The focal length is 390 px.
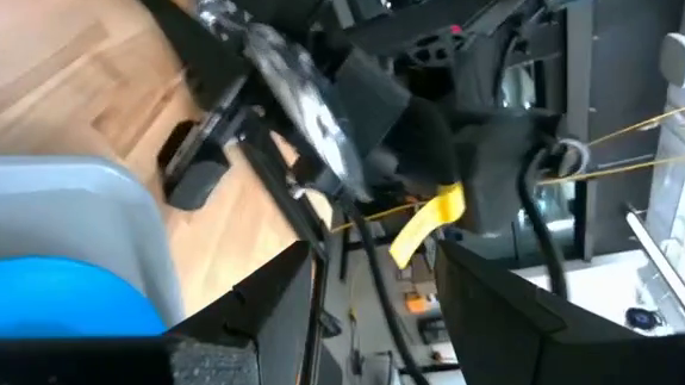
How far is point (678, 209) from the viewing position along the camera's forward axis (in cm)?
418.8

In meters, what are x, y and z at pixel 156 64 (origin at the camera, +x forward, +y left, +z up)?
(0.430, 0.209, 0.143)

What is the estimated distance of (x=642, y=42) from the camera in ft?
11.398

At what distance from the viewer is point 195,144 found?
19.3 cm

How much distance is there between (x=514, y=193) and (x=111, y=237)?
0.316 meters

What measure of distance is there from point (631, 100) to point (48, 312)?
4801 millimetres

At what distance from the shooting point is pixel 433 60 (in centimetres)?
25.3

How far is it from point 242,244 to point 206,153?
34.5 cm

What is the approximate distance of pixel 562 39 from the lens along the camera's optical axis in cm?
337.9

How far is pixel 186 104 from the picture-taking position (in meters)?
0.467

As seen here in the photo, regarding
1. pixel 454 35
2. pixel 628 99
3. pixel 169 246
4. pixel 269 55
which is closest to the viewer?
pixel 269 55

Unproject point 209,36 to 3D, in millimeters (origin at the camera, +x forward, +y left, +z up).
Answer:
(180, 62, 73)

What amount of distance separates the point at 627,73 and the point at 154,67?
14.642ft

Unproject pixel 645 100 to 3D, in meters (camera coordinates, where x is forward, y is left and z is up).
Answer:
(3.811, -3.010, 0.913)

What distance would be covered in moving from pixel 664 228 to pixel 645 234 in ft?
0.774

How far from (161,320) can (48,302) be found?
101mm

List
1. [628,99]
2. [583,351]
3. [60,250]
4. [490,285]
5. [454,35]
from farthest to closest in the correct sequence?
1. [628,99]
2. [60,250]
3. [454,35]
4. [490,285]
5. [583,351]

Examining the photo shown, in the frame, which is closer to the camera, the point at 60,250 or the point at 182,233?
the point at 60,250

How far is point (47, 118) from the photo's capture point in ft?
0.974

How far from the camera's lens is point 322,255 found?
737 mm

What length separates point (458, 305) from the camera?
0.294 ft
